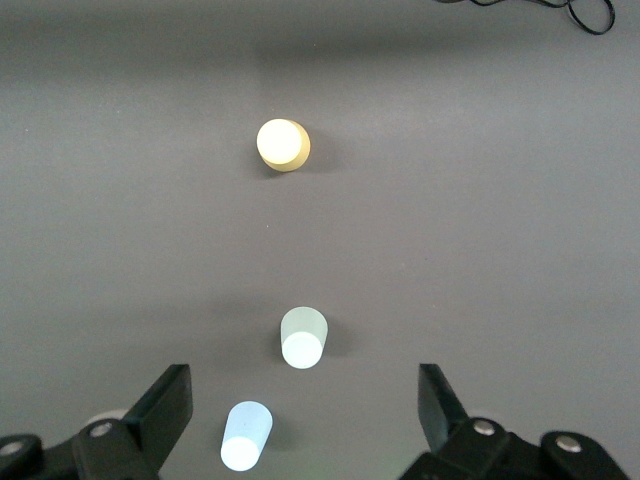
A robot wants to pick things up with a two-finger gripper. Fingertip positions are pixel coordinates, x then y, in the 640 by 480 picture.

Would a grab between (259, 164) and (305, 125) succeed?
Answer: Yes

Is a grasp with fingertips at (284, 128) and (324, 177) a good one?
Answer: No

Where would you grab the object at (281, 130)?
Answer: [[266, 168], [301, 122]]

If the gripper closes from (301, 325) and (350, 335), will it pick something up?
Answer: No

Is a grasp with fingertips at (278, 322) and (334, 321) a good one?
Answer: No

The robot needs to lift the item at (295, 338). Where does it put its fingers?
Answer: [[274, 337], [329, 342]]

